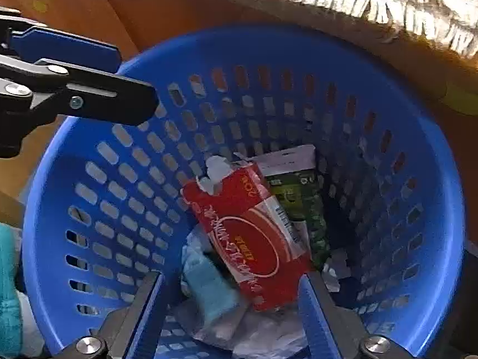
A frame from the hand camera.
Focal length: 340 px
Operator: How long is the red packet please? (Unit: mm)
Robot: 132
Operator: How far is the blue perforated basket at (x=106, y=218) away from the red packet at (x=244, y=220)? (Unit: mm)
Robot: 123
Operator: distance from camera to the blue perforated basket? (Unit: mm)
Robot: 258
